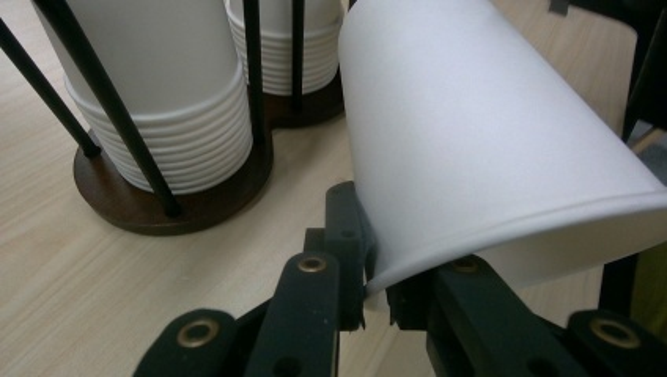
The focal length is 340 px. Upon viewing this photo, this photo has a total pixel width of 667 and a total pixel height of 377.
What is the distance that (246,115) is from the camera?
0.179 m

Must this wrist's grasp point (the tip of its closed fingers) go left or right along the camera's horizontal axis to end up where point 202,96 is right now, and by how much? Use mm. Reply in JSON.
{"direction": "left", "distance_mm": 65}

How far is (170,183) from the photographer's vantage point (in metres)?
0.168

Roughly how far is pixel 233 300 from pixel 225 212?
0.147 feet

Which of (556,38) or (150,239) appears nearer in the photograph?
(150,239)

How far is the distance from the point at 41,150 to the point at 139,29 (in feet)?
0.464

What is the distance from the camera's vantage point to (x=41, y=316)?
0.148 metres

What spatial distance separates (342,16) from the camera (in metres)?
0.224

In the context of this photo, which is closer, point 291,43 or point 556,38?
point 291,43

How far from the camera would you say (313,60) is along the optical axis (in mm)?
222

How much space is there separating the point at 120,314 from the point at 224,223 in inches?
2.42

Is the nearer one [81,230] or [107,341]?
[107,341]

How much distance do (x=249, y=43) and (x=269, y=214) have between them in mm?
88

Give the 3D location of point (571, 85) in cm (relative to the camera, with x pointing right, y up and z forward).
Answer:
(21.1, 9.2, 30.1)

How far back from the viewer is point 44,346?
142 mm

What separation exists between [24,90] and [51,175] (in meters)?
0.086

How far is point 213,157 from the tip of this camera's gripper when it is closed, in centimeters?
9.1

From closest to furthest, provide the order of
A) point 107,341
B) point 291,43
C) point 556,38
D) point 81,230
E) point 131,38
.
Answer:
1. point 131,38
2. point 107,341
3. point 81,230
4. point 291,43
5. point 556,38

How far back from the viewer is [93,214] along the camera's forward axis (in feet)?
0.588

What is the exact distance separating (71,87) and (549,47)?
1.281 ft

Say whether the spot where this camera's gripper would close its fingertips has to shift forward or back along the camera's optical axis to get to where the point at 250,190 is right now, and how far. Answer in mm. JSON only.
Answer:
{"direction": "forward", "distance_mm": 73}

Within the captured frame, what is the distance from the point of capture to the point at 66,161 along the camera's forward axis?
0.198 metres

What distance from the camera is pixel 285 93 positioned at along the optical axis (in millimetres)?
231

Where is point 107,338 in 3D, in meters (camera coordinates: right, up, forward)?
(-0.098, -0.065, 0.146)

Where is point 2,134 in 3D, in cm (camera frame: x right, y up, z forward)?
(-20.0, 3.3, 20.5)

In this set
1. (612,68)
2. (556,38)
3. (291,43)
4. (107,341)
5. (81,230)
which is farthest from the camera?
(556,38)

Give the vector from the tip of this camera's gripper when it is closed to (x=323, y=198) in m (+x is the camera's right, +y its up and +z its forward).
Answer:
(-0.016, 0.002, 0.086)
